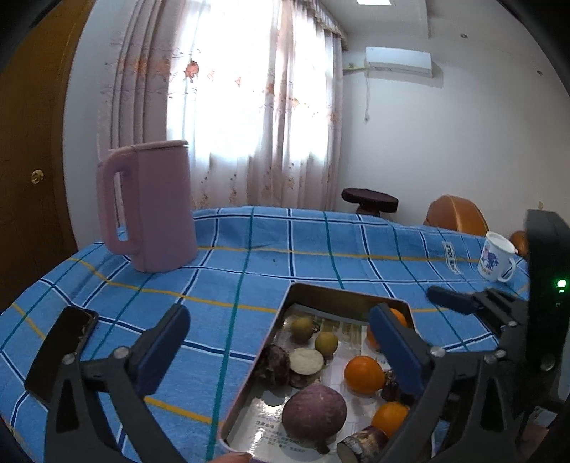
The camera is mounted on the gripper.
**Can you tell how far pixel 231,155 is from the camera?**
1.175 m

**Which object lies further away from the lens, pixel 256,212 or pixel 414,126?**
Pixel 414,126

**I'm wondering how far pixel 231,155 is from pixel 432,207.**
1.811 m

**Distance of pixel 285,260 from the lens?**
0.389 m

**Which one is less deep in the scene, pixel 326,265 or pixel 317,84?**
Pixel 326,265

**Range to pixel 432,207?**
1.667 m

